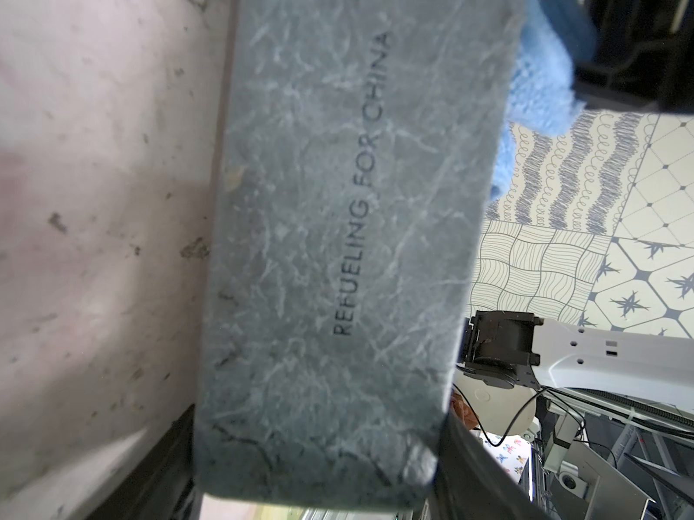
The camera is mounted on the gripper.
depth of point (638, 300)
In inches, please.
=> about 24.8 inches
depth of point (399, 107)
In inches, please.
=> about 2.6 inches
depth of point (487, 474)
In inches, please.
=> about 2.9 inches
